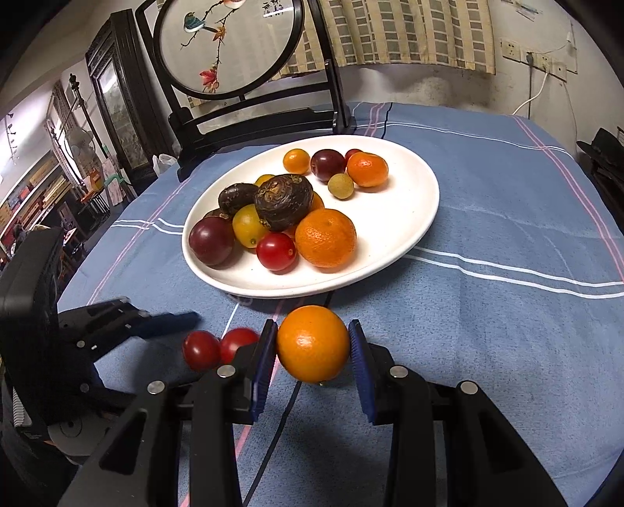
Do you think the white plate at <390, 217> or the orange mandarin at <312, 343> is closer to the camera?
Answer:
orange mandarin
